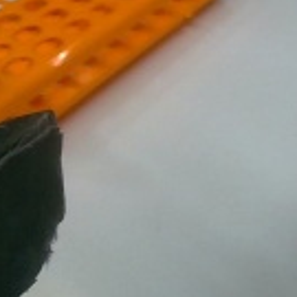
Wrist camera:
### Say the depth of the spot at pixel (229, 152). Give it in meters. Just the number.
0.284

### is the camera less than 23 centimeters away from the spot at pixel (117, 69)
no

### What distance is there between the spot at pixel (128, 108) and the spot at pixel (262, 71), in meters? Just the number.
0.095

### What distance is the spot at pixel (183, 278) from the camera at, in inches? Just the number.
9.5

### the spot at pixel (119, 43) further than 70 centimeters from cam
no

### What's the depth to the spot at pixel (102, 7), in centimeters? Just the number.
32.5

